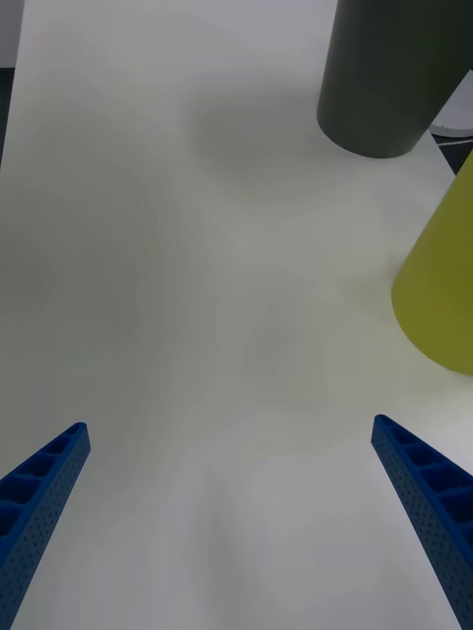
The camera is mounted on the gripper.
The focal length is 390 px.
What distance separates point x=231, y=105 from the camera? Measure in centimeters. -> The depth is 56.4 centimeters.
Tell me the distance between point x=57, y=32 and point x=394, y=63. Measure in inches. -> They're about 20.0 inches apart.
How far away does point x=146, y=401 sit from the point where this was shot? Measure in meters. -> Around 0.342 meters.
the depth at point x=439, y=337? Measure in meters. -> Roughly 0.387 meters.
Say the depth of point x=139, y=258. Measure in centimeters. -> It's about 41.3 centimeters away.
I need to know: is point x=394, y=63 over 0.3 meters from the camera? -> yep
